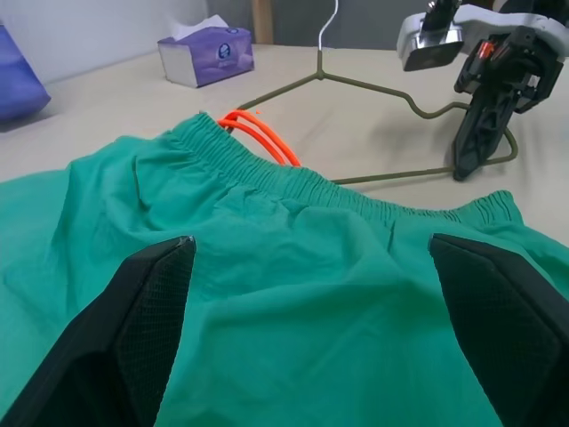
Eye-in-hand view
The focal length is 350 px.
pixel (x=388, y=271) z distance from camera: 5.8 in.
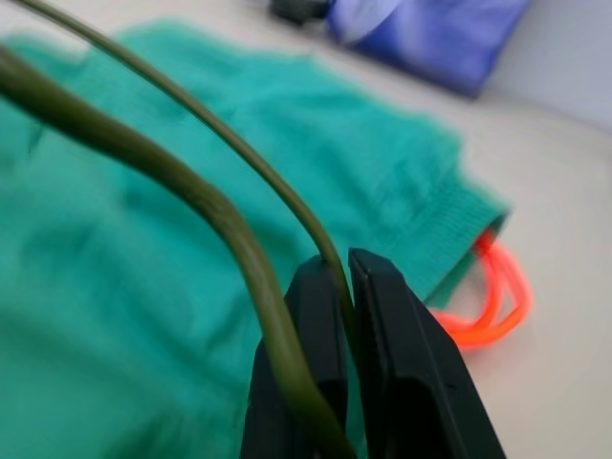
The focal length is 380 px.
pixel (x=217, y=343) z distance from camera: 3.9 in.
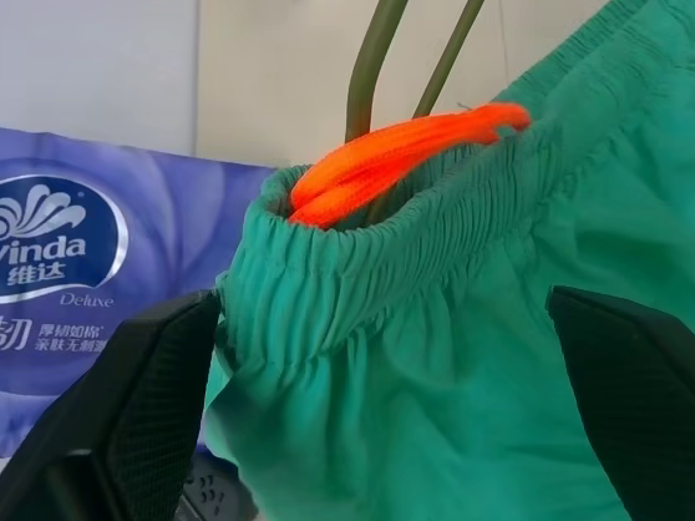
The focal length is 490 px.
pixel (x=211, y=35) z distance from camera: 23.5 in.
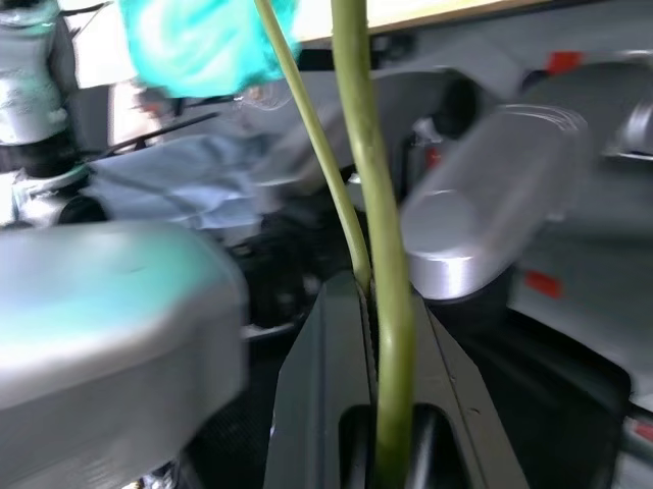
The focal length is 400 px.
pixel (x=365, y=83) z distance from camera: 2.6 in.
